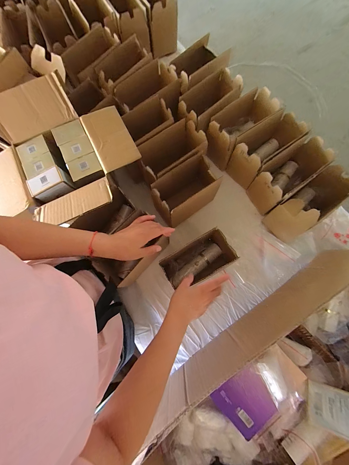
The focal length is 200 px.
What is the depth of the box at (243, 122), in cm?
65.1
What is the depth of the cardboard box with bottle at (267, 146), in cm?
63.1
